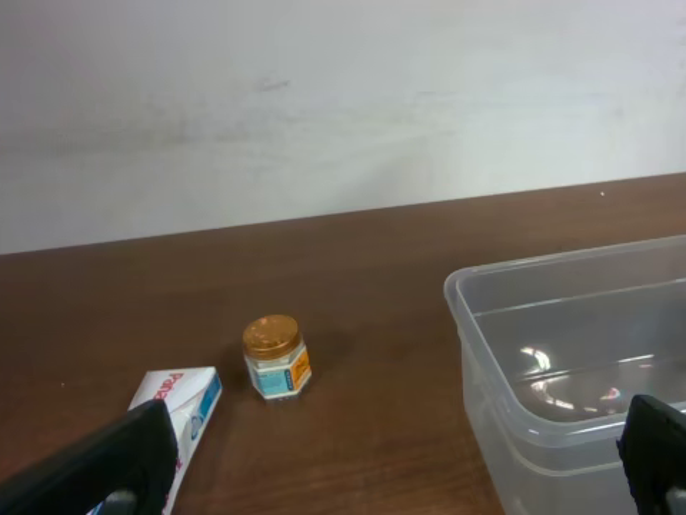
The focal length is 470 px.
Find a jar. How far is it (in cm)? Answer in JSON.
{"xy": [276, 356], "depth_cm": 31.8}
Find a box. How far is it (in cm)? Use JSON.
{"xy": [596, 326], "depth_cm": 32.2}
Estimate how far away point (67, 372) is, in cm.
37.6
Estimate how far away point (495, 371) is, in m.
0.217
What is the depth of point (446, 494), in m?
0.263
